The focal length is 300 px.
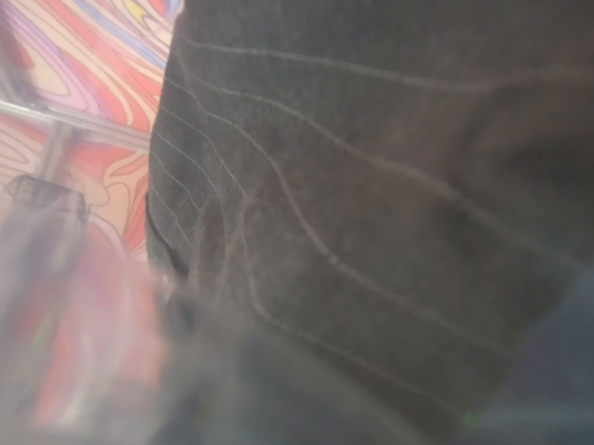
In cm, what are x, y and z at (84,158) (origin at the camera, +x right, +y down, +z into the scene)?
(-47.8, -13.2, 66.1)

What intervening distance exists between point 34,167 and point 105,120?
171 millimetres

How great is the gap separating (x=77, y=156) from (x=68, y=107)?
4.11 inches

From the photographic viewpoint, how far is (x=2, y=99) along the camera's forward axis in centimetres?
60.4

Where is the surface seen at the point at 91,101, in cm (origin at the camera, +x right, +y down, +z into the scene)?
(-44.4, -24.3, 63.9)

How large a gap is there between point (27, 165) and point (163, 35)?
408 mm

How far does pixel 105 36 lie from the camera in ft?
1.634

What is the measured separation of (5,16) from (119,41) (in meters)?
0.173

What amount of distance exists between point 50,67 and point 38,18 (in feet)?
0.359

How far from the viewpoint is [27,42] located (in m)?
0.519

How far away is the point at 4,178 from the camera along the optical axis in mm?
589

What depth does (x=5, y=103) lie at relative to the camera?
609 mm

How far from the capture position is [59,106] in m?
0.655

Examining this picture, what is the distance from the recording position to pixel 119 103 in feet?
2.091

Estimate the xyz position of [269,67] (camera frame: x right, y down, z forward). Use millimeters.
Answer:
(-6, -33, 68)

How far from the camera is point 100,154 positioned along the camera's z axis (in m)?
0.679

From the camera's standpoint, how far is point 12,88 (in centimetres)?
57.0

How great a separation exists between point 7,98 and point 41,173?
0.148 metres
